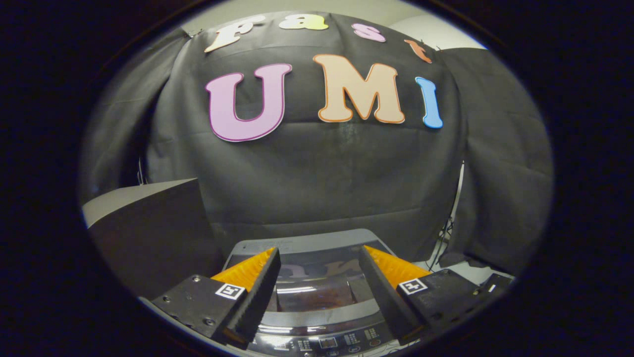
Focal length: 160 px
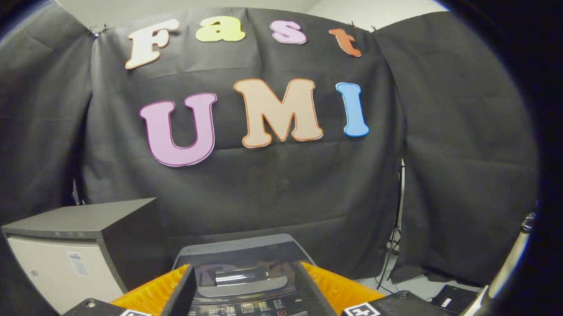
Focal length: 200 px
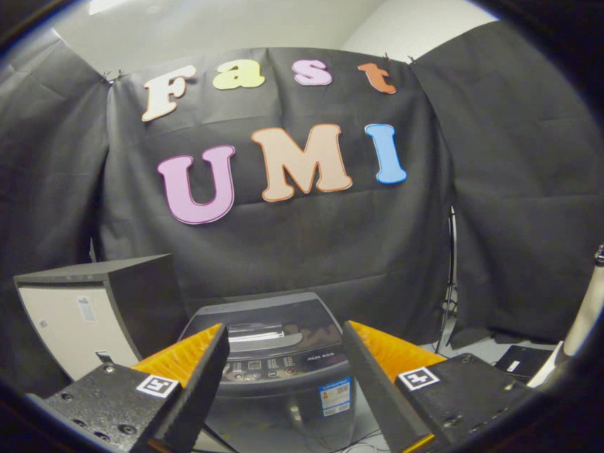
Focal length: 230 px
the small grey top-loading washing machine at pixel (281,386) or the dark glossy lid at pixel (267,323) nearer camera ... the small grey top-loading washing machine
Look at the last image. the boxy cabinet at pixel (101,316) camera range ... 0.252 m
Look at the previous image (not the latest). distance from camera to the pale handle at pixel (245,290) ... 0.349 m
